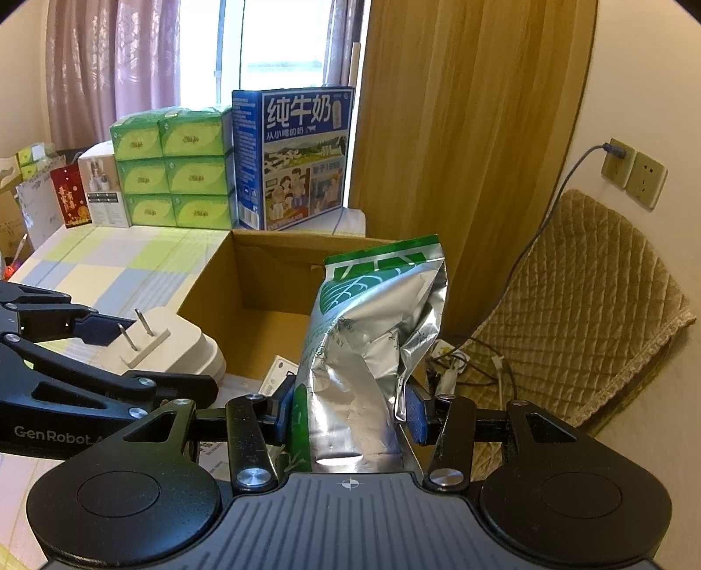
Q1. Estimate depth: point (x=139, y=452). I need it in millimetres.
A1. 54 mm from the camera.

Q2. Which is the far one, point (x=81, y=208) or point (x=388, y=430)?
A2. I'd go with point (x=81, y=208).

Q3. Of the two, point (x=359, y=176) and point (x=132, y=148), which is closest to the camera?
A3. Point (x=132, y=148), it seems.

